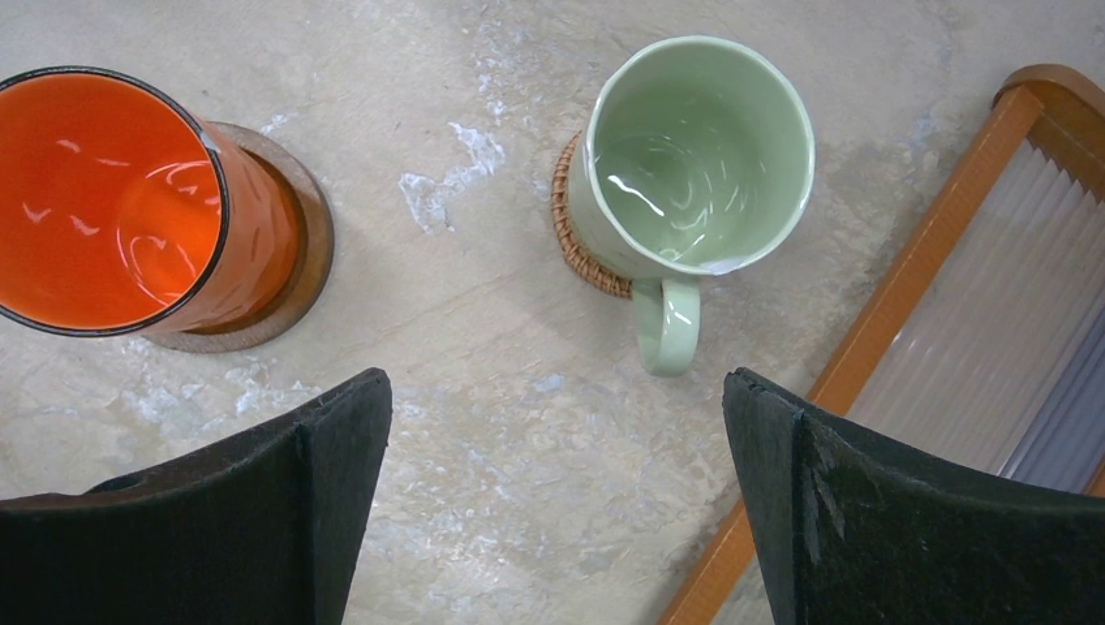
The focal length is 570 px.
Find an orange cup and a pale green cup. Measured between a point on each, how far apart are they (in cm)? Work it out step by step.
Orange cup: at (151, 231), depth ≈ 25.6 cm
Pale green cup: at (692, 162), depth ≈ 28.5 cm
Gap in the image plane ≈ 25.6 cm
Depth gap = 28.5 - 25.6 = 2.9 cm
Straight-line distance = √(gap in the image plane² + depth gap²) = √(25.6² + 2.9²) = 25.8 cm
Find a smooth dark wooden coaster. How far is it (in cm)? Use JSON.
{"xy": [240, 335], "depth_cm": 26.8}
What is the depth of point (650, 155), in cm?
28.8
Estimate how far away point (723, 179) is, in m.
0.273
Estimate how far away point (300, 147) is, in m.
0.279
